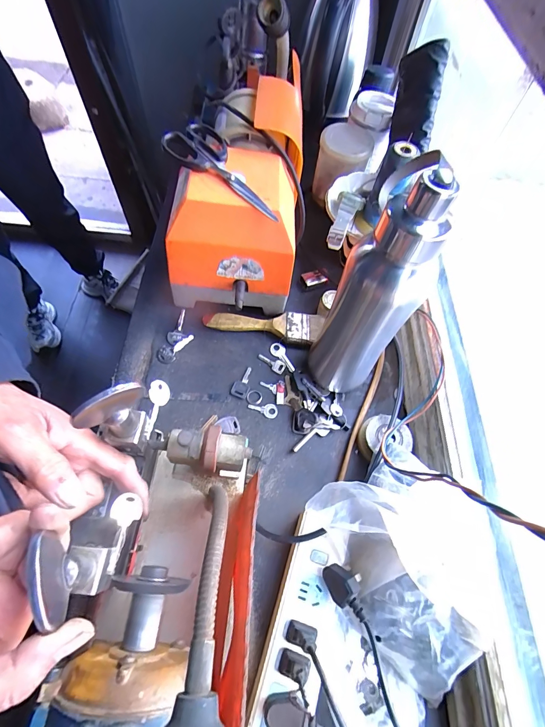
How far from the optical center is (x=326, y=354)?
424 mm

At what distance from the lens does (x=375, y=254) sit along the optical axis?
0.297 m

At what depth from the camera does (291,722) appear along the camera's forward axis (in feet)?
0.906

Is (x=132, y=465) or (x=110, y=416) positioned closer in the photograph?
(x=110, y=416)

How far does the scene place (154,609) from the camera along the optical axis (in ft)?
0.761

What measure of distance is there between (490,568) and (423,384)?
201 mm

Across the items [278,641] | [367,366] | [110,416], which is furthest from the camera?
[367,366]

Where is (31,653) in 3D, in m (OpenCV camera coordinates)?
(-0.116, 0.139, 0.162)

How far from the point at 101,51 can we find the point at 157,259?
0.780m

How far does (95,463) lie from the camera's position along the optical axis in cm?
26.9

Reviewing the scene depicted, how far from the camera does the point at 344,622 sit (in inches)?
13.11

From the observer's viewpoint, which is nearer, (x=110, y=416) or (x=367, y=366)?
(x=110, y=416)

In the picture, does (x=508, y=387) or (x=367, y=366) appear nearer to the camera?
(x=367, y=366)

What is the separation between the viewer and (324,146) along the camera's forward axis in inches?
21.82

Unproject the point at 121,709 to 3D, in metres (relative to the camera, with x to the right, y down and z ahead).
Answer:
(-0.082, 0.188, 0.184)

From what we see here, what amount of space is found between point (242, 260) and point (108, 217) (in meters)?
1.464

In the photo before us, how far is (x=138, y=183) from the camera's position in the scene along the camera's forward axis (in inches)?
47.91

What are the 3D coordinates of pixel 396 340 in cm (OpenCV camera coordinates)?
(17.2, -3.2, 47.1)

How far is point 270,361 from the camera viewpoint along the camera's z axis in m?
0.473

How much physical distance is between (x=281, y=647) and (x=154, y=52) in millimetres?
1204

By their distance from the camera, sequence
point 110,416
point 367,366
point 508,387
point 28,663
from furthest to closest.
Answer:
point 508,387, point 367,366, point 110,416, point 28,663

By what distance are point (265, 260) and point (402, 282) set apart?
18.2cm

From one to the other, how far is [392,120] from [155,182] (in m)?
0.908
